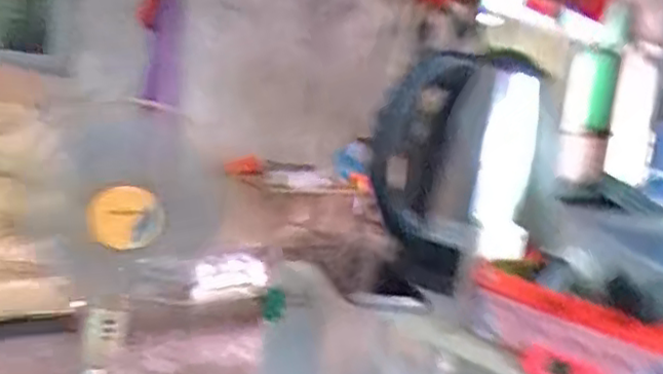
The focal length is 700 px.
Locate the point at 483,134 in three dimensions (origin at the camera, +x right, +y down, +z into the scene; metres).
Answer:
(0.144, -0.050, 0.658)

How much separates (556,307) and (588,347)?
0.033m

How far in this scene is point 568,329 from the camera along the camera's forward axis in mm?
477

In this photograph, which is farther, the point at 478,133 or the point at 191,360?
the point at 191,360

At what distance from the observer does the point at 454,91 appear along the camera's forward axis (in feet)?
2.127

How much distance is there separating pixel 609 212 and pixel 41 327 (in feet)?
8.227

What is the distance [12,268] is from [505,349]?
255.0 centimetres

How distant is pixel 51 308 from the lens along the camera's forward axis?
2.650 m

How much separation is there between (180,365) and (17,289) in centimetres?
67.0

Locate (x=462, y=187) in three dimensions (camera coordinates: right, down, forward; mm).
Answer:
(131, 0, 697)

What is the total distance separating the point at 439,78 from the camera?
2.104 feet

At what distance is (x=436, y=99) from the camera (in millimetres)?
660

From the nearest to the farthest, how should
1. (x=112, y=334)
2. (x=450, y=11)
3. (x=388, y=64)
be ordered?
1. (x=450, y=11)
2. (x=388, y=64)
3. (x=112, y=334)

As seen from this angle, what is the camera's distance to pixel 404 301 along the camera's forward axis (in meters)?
0.586

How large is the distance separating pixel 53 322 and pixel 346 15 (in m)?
1.645

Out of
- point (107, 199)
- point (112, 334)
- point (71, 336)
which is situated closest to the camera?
point (107, 199)

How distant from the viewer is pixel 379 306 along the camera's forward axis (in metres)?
0.580

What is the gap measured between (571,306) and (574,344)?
0.084 ft

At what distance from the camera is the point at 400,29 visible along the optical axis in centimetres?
92.8

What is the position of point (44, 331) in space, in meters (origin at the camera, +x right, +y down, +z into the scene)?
(-1.060, 0.533, 2.630)

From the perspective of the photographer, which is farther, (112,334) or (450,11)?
(112,334)

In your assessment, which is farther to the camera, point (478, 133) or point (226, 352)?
point (226, 352)

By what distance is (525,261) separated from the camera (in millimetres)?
583
